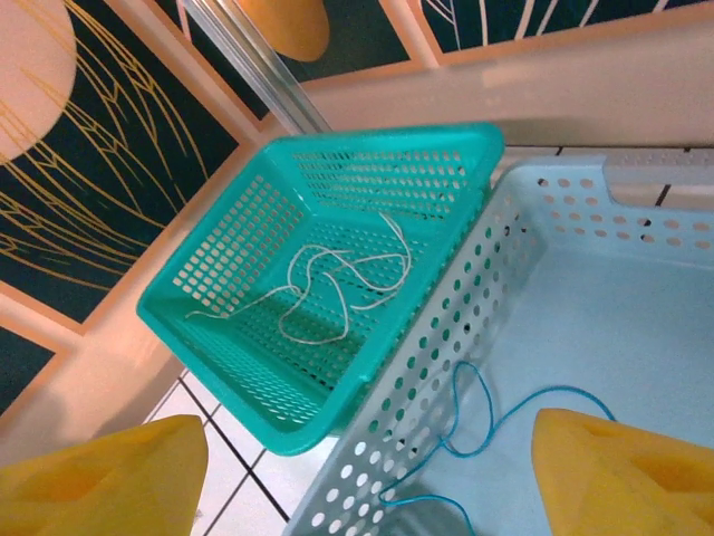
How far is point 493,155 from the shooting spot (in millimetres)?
292

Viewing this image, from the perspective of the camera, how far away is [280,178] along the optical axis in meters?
0.553

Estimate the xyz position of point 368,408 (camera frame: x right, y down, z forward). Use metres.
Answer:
(0.007, 0.079, 0.256)

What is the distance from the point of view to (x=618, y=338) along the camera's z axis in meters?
0.277

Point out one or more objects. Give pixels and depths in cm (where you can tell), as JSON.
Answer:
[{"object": "blue cable", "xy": [558, 389]}, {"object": "teal basket", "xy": [224, 269], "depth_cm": 53.4}, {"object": "pale blue basket", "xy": [536, 223], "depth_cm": 33.1}]

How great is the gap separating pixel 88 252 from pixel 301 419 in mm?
388

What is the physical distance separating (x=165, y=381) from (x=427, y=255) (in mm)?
483

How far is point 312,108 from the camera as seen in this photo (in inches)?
24.62

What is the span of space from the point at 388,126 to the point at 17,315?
1.609 feet

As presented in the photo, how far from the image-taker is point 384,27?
421 mm

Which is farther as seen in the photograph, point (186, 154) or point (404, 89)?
point (186, 154)

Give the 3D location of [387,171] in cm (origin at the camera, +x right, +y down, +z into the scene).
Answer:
(2.9, -9.6, 41.8)

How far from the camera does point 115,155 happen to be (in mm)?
522

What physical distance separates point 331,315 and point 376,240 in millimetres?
96

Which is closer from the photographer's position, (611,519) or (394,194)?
(611,519)

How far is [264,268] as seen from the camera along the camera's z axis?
22.05 inches

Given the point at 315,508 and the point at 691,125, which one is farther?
the point at 691,125

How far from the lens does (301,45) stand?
523 mm
